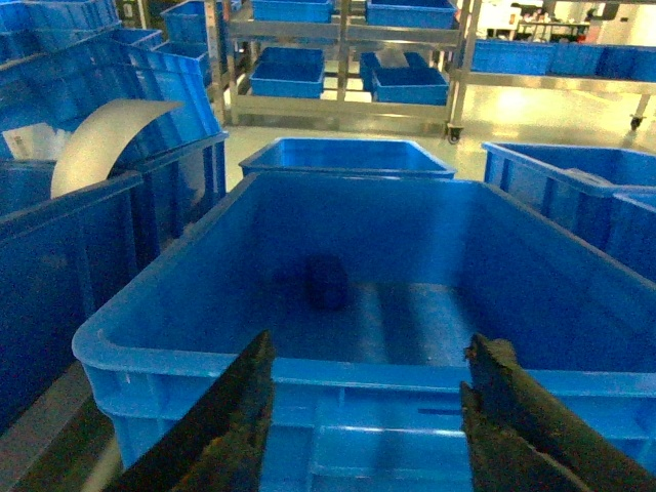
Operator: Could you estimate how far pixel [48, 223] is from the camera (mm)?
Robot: 365 millimetres
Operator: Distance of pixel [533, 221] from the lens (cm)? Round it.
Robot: 40 centimetres
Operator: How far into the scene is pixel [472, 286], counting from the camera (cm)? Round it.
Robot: 55 centimetres
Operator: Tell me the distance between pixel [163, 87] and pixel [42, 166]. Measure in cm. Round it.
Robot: 25 centimetres
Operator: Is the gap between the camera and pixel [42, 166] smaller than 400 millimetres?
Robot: no
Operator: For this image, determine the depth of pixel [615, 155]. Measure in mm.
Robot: 971 millimetres
